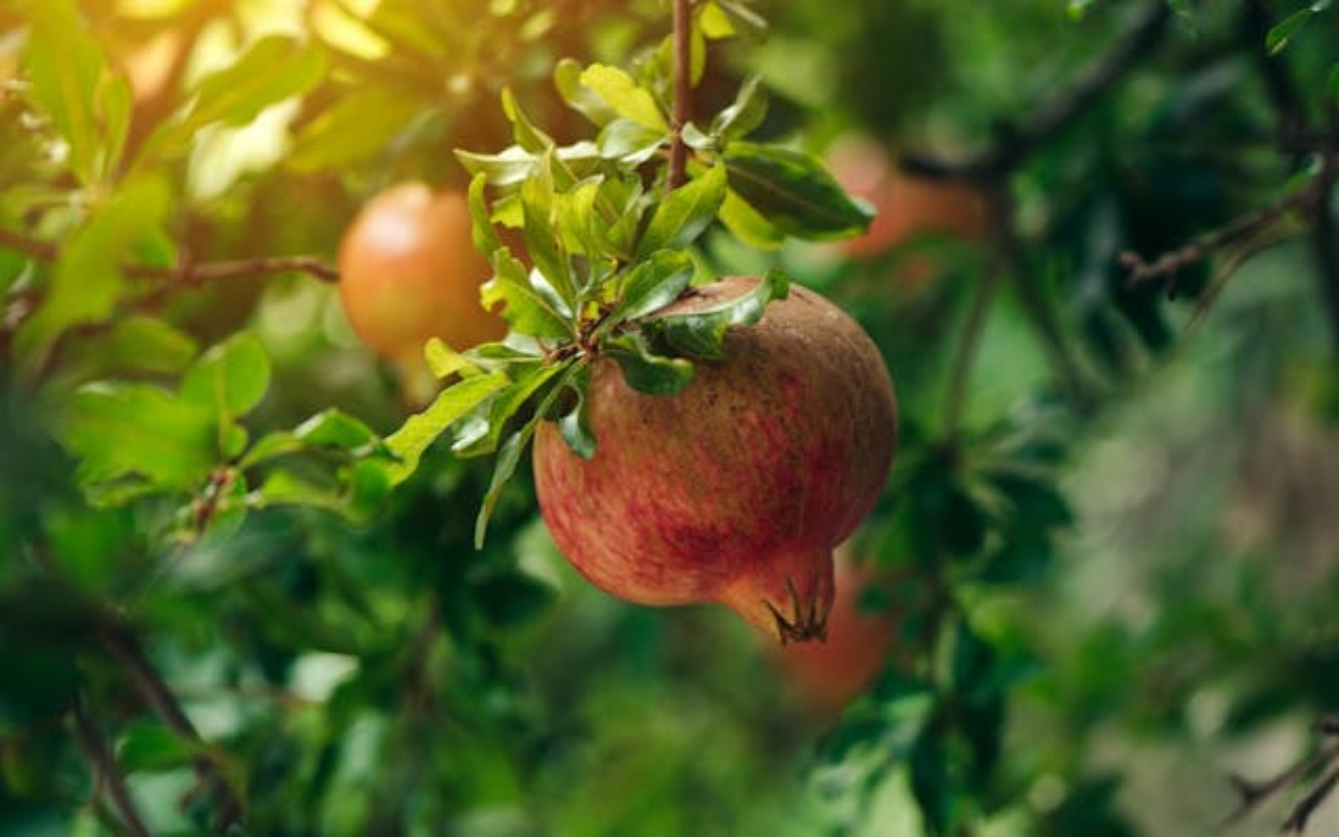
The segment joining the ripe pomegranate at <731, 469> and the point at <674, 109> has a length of 0.101 m.
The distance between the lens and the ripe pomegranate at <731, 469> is 0.556 m.
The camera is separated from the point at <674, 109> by 0.587 m.
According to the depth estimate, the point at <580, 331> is 0.576 m from the camera.
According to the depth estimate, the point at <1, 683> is 0.529 m from the camera.
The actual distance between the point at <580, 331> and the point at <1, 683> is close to 0.168 m.
